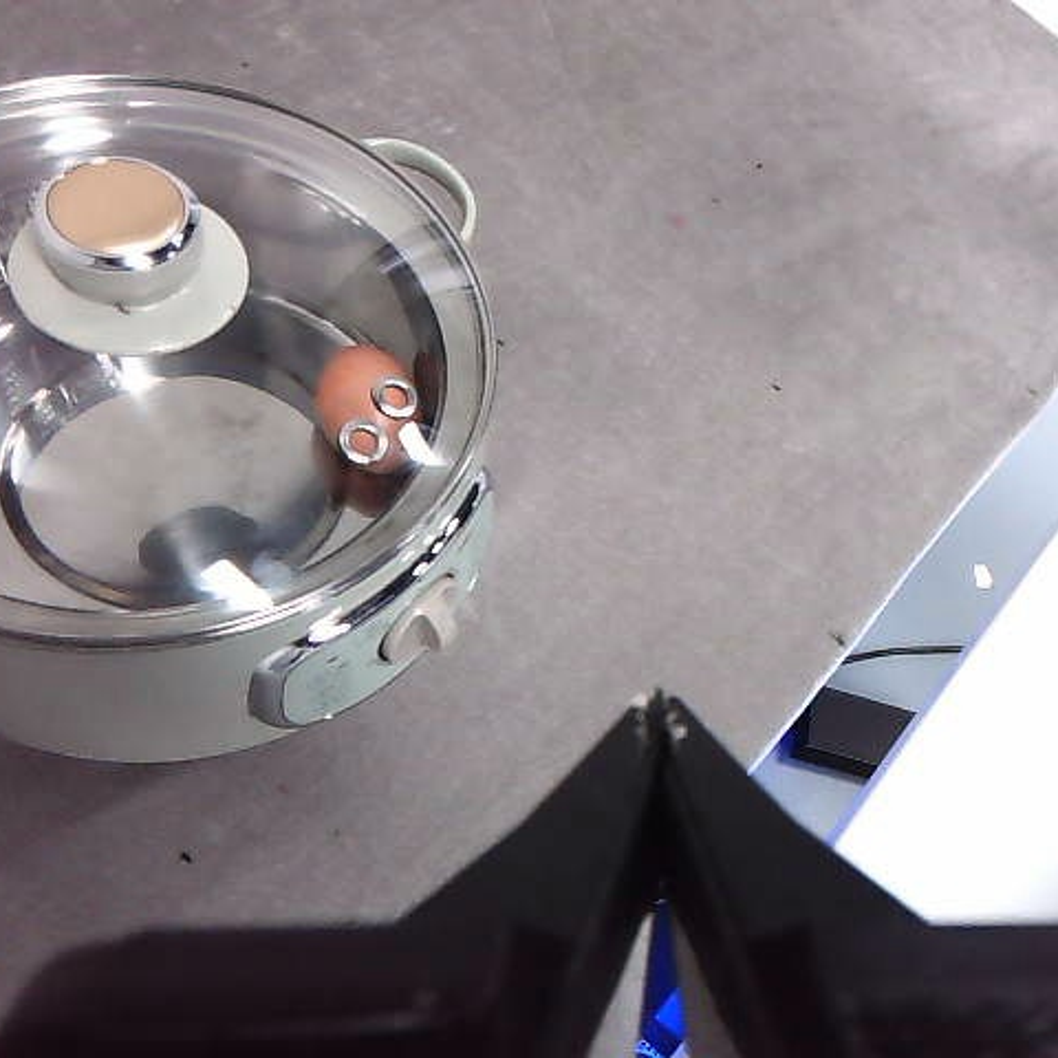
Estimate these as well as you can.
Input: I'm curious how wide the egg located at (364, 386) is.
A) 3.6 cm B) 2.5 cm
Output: A
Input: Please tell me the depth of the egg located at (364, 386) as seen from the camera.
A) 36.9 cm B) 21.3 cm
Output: A
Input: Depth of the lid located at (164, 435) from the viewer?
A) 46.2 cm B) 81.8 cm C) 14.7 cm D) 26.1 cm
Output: A
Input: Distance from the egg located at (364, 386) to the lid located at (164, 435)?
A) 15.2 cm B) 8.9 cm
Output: A
